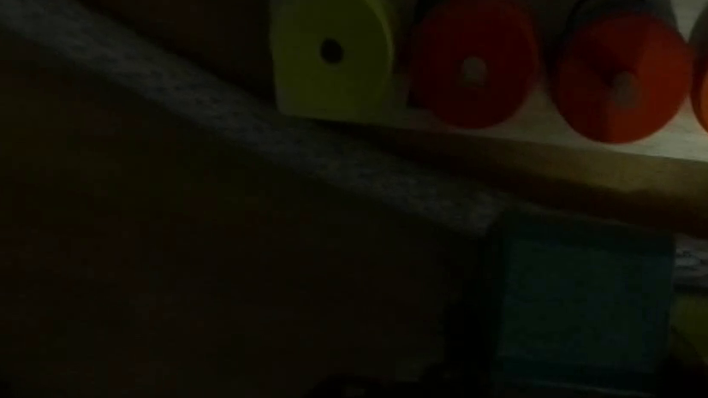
- Does the dark teal block measure wider than 90 millimeters across? Answer yes or no.
- no
- How far away does the dark teal block sit from the point where this was shot? (in mm)
- About 142 millimeters.
